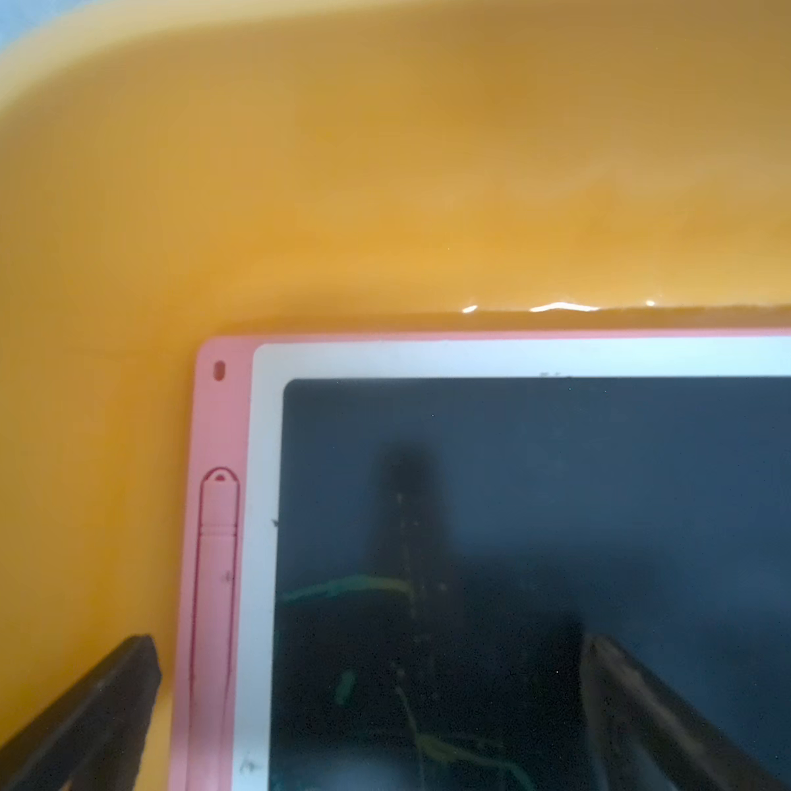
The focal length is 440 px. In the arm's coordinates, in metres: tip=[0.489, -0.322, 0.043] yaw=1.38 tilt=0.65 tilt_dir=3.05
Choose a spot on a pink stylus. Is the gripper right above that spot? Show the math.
Pink stylus: pixel (218, 496)
Spot straight below the gripper: (373, 637)
Offset right in the image: about -0.040 m
Offset up in the image: about 0.031 m
Image right, in the arm's axes = (cos(yaw), sin(yaw)) = (cos(1.38), sin(1.38)) = (0.190, 0.982)
Image up, in the arm's axes = (-sin(yaw), cos(yaw)) = (-0.982, 0.190)
Move = offset right * image right + offset up * image up = -0.040 * (0.190, 0.982) + 0.031 * (-0.982, 0.190) = (-0.038, -0.033) m
Target = tip + move = (0.489, -0.322) + (-0.038, -0.033) = (0.451, -0.355) m
Length of the move = sqrt((-0.038)^2 + (-0.033)^2) = 0.050 m
Lined up (within 0.02 m)? 0.050 >= 0.02, so no
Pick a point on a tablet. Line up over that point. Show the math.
Tablet: pixel (737, 501)
Spot straight below the gripper: (373, 637)
Offset right in the image: about 0.084 m
Offset up in the image: about 0.029 m
Image right, in the arm's axes = (cos(yaw), sin(yaw)) = (cos(1.38), sin(1.38)) = (0.190, 0.982)
Image up, in the arm's axes = (-sin(yaw), cos(yaw)) = (-0.982, 0.190)
Move = offset right * image right + offset up * image up = 0.084 * (0.190, 0.982) + 0.029 * (-0.982, 0.190) = (-0.013, 0.088) m
Target = tip + move = (0.489, -0.322) + (-0.013, 0.088) = (0.476, -0.234) m
Length of the move = sqrt((-0.013)^2 + 0.088^2) = 0.089 m
Lined up before moving (within 0.02 m)? 0.089 >= 0.02, so no
